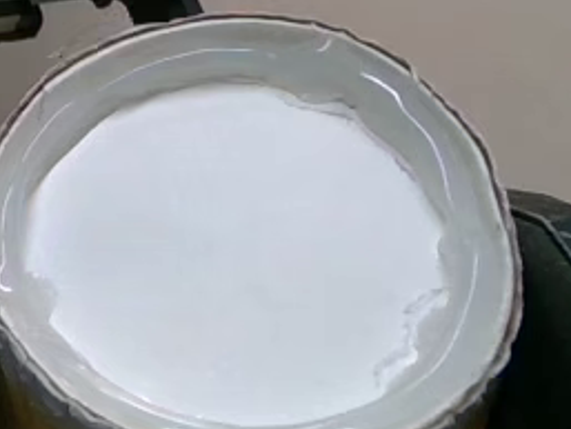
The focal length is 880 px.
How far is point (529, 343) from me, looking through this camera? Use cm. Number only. 8.5
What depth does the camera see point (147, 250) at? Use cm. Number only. 8.4
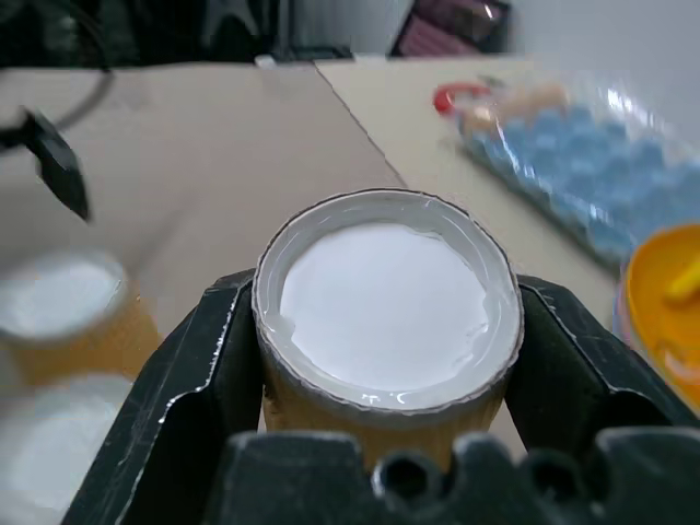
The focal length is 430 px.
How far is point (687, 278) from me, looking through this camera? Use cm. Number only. 29.3
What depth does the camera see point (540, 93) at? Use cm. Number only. 50.7
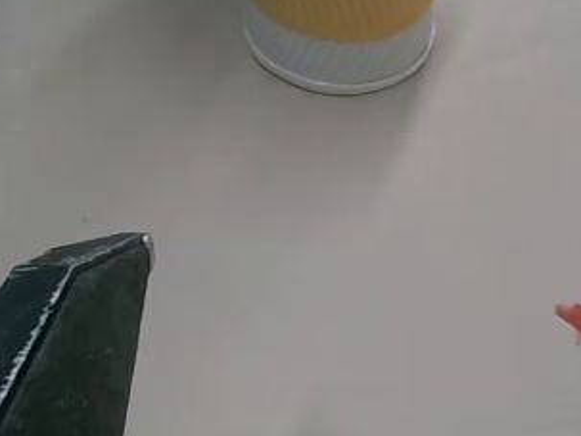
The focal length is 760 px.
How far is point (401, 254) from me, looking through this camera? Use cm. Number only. 22.4
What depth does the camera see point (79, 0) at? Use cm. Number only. 29.4
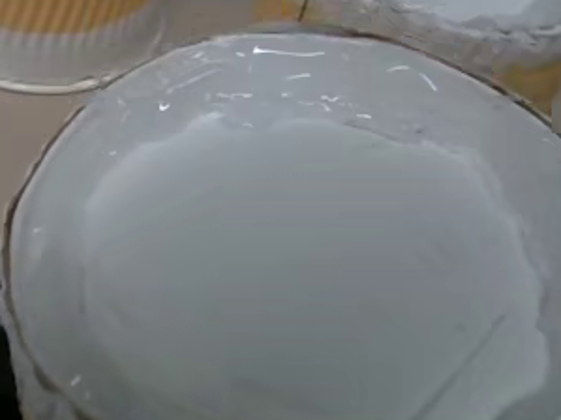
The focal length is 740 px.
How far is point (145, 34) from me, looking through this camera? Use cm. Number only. 20.9
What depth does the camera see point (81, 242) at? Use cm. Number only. 6.2
